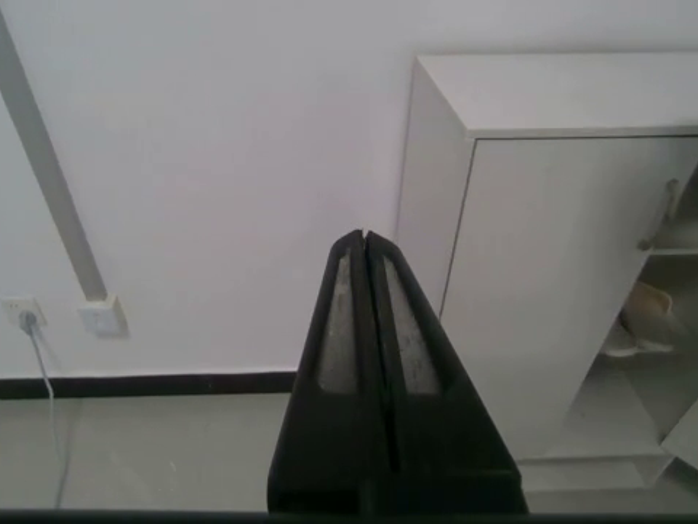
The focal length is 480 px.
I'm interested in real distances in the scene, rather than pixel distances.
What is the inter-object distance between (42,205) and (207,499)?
1.961 ft

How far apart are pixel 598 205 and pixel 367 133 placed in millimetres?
332

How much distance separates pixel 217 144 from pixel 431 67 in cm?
31.7

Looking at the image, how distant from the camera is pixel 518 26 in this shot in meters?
0.636

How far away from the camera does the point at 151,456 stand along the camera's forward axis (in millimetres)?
934

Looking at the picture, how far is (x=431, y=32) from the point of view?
0.629 metres

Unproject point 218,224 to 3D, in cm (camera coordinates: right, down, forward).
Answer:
(-21.4, -6.0, 77.5)

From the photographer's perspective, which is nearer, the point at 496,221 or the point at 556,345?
the point at 496,221

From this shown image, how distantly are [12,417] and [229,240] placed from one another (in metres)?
0.658

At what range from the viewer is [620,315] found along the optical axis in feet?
2.625

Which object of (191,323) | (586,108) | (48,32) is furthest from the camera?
(191,323)

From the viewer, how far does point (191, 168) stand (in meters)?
0.710

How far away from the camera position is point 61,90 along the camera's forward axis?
0.624 meters

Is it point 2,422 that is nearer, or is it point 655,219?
point 655,219

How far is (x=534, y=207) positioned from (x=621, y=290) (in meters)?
0.192

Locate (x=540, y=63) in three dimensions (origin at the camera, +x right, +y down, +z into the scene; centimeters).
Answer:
(22.9, -23.8, 58.8)

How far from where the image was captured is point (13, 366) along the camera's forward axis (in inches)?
37.27

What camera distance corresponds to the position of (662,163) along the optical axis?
0.473 meters

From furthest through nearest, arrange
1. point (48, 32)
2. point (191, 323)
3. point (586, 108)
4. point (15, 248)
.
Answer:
point (191, 323) > point (15, 248) > point (48, 32) > point (586, 108)

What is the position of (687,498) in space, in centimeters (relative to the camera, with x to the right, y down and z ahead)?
(64.5, 45.2, 93.5)

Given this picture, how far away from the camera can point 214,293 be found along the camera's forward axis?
86.7 centimetres

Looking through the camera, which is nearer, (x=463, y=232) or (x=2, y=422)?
(x=463, y=232)

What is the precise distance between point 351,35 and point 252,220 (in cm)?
31.7
